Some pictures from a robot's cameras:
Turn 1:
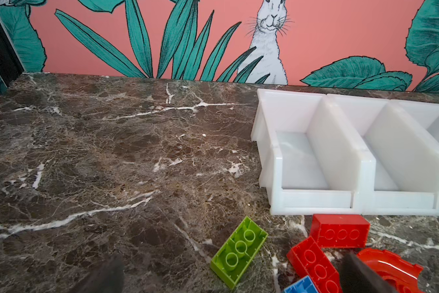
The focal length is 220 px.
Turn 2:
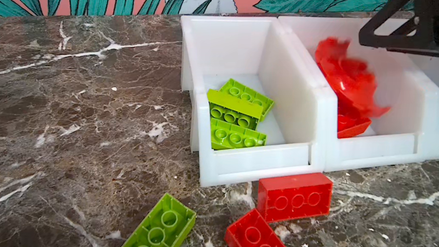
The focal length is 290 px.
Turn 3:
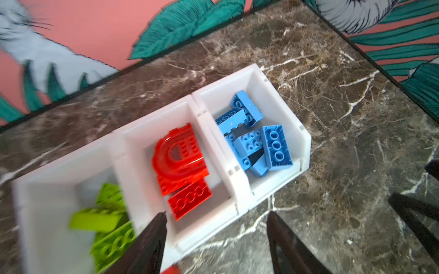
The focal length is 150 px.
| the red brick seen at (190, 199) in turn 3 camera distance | 237 mm |
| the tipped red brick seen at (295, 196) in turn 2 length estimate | 69 mm |
